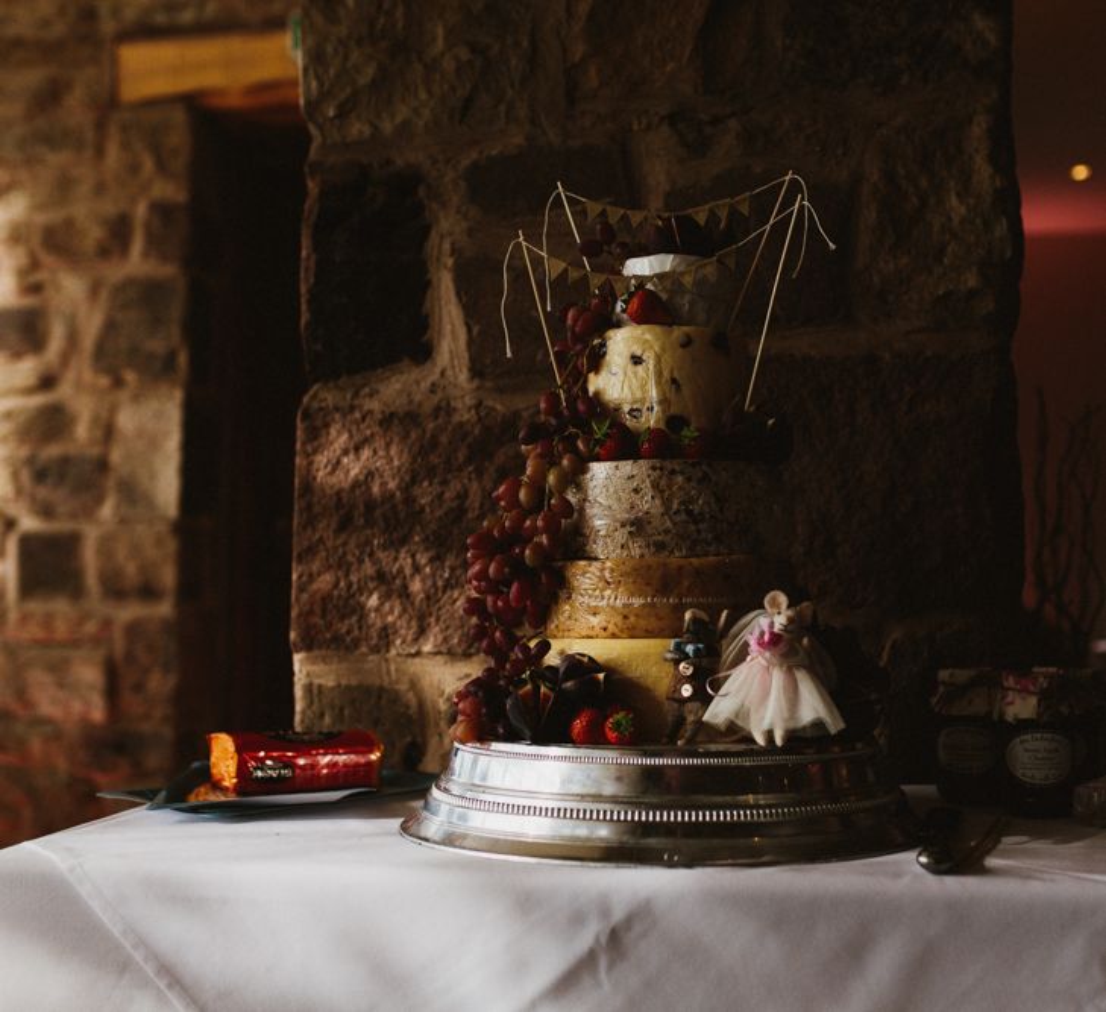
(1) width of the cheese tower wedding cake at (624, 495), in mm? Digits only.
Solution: 231
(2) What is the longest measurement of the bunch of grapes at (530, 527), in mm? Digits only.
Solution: 417
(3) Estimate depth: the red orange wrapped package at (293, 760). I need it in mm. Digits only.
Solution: 1805
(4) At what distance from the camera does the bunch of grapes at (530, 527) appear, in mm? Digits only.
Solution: 1707
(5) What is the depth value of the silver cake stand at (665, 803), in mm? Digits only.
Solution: 1498
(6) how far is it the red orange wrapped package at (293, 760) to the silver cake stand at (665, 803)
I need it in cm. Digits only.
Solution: 45.3
